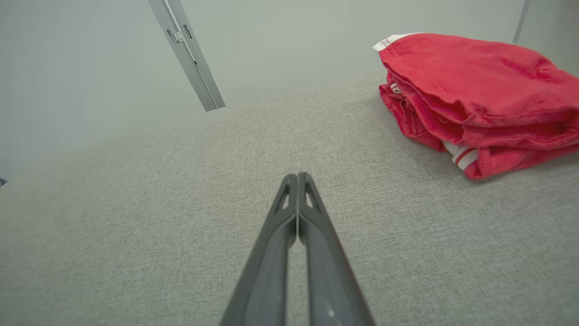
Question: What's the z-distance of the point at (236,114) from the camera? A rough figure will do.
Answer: 38 centimetres

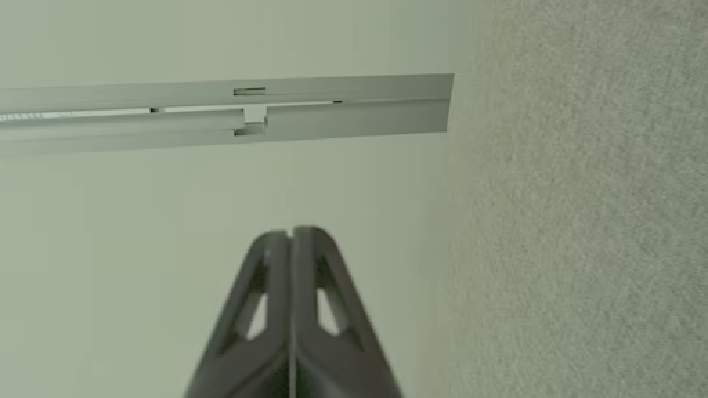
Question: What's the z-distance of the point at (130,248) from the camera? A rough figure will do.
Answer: 81 centimetres

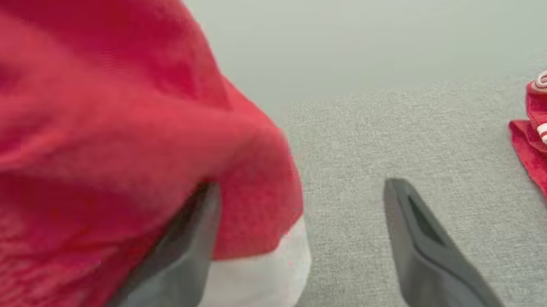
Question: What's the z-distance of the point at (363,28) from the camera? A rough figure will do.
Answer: 67 centimetres

